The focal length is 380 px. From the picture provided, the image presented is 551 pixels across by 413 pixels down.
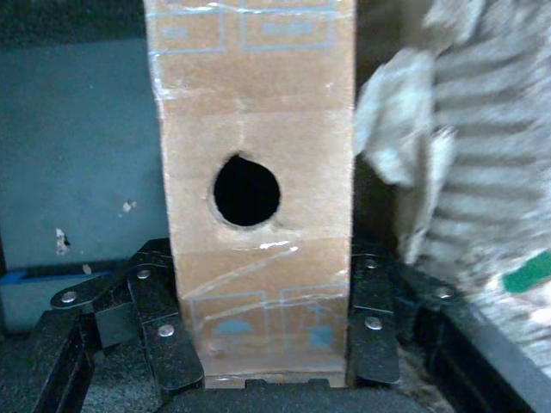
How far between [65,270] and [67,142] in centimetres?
11.1

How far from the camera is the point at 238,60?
0.086m

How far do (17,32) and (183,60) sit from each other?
25.3cm

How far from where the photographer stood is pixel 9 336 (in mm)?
274

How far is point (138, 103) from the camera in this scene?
30.2 cm

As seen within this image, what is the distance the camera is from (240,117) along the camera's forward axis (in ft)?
0.292

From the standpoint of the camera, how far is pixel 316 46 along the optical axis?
0.087 metres

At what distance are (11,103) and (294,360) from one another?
30.7 cm

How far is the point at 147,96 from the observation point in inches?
11.90

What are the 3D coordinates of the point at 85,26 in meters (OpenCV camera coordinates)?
(-0.139, -0.133, 0.264)

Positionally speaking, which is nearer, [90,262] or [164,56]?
[164,56]

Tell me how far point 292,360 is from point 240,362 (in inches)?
0.58

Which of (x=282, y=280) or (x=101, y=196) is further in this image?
(x=101, y=196)

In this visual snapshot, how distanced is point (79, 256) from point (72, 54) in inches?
6.60

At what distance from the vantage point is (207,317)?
0.102m

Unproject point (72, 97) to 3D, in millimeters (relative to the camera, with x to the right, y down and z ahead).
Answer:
(-165, -89, 291)

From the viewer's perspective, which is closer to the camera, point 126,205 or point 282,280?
point 282,280

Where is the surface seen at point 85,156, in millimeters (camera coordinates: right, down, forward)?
(-159, -42, 301)

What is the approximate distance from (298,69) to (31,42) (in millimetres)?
281

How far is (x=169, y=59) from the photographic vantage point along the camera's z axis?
0.084m

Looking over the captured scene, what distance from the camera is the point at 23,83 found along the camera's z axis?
28.2cm
